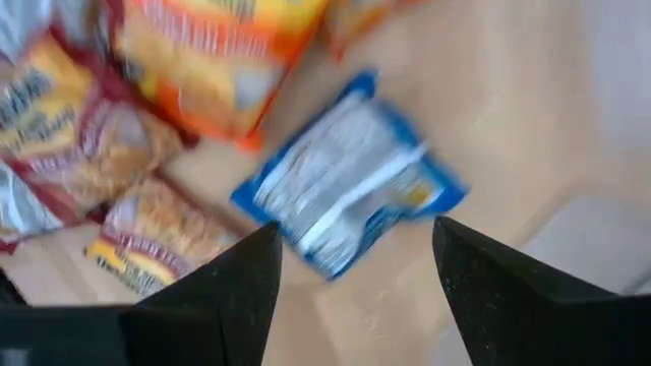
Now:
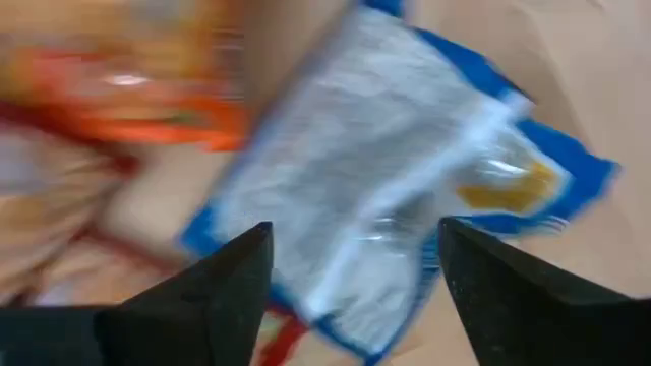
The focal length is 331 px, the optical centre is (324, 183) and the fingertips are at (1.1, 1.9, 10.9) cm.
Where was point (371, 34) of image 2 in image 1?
[353, 106]
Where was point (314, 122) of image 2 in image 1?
[316, 149]
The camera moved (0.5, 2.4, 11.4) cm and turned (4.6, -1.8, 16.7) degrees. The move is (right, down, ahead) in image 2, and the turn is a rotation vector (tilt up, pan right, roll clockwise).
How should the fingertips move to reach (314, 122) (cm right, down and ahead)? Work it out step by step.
Same point in image 1: (316, 149)
Lens distortion: small
Without the rotation = (316, 149) rotated by (-4.6, 1.8, -16.7) degrees = (321, 178)
Parallax in y = 178 - 122 = 56 px
Pixels from centre = 178 - 183 = -5 px
Depth = (focal length * move down - pixels from centre * move ahead) / parallax = (331 * 2.4 - (-5) * 11.4) / 56 = (794.4 - (-57)) / 56 = 851.4 / 56 = 15.2 cm
Right of the camera = (x - centre x) * depth / focal length = (314 - 324) * 15.2 / 331 = -0.5 cm
Down from the camera = (y - centre y) * depth / focal length = (122 - 183) * 15.2 / 331 = -2.8 cm
From the fingertips = (right, down, depth) - fingertips = (-0.5, -2.8, 15.2) - (1.1, 1.9, 10.9) = (-1.6, -4.7, 4.3) cm
If I closed now, would that point be between the fingertips? no
